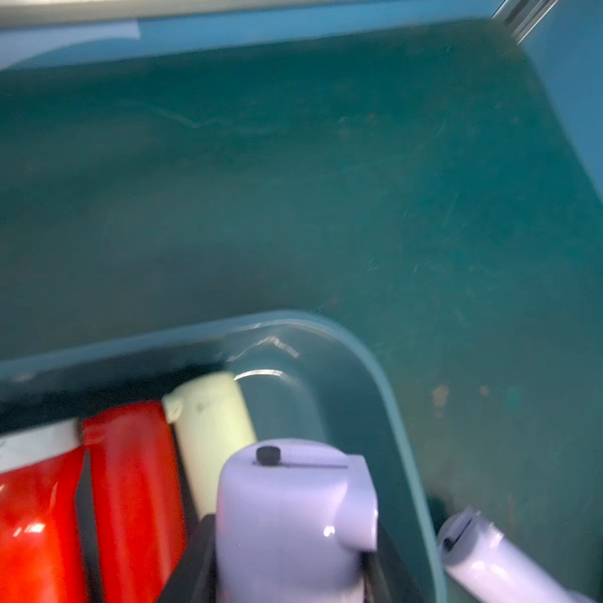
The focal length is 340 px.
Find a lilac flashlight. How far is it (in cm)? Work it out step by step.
Pixel: (293, 521)
Opposite edges: (216, 520), (377, 520)
Size in the image = 377 - 216 = 161 px
Real size ~ 3.5 cm
Depth = focal length * real size / size in the image = 340 * 3.5 / 161 = 7.4 cm
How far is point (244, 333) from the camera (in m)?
0.15
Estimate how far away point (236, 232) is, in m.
0.21
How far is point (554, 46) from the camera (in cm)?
34.6
